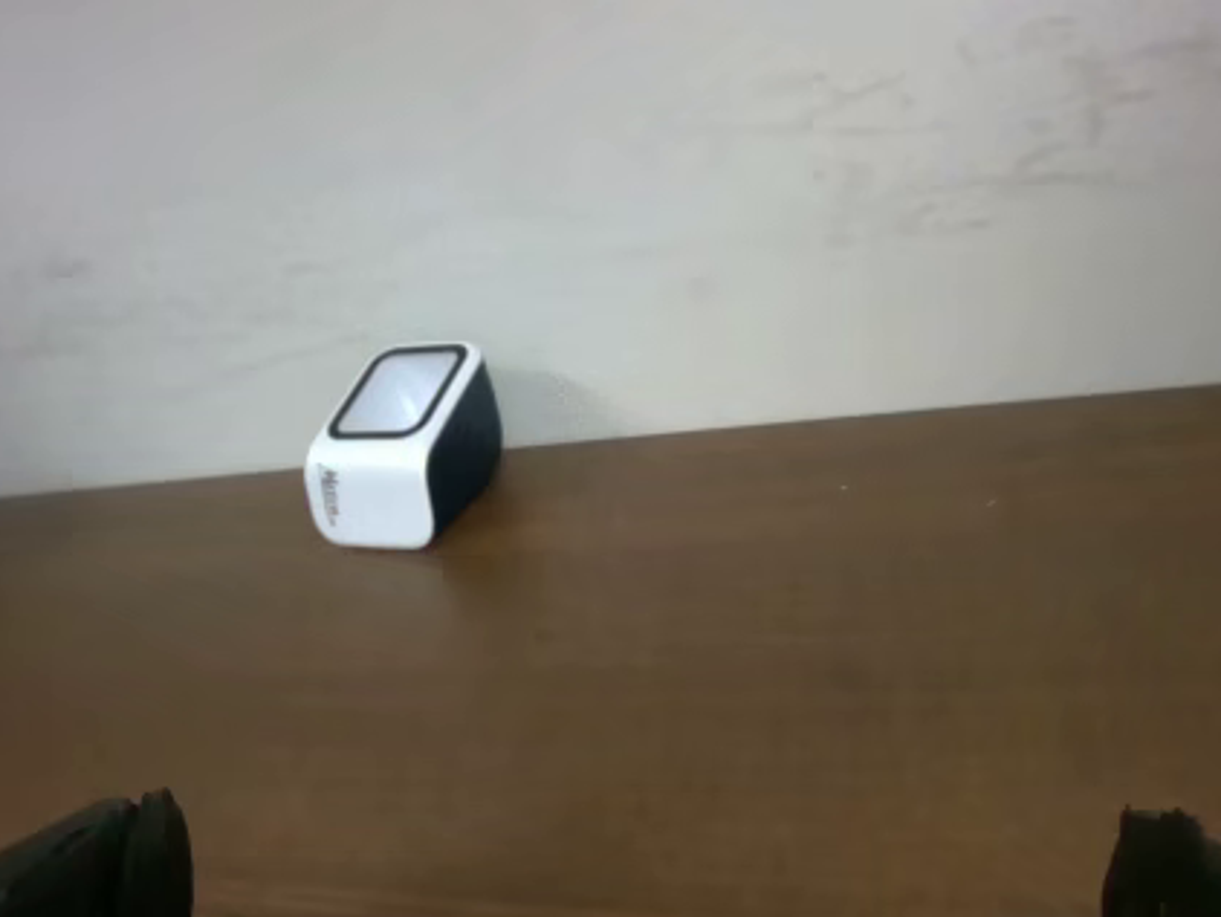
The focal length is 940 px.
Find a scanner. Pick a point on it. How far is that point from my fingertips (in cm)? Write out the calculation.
Where the fingertips would meet: at (617, 862), depth ≈ 9.5 cm
Scanner: at (403, 449), depth ≈ 54.2 cm
Forward = object depth - fingertip depth = 54.2 - 9.5 = 44.7 cm
Right of the fingertips ≈ -12.4 cm
Down from the fingertips ≈ -7.4 cm
Distance = sqrt(forward^2 + right^2 + down^2) = sqrt(44.7^2 + (-12.4)^2 + (-7.4)^2) = 47.0 cm
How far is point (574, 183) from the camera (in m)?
0.579
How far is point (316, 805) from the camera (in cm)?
38.0
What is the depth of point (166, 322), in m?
0.682
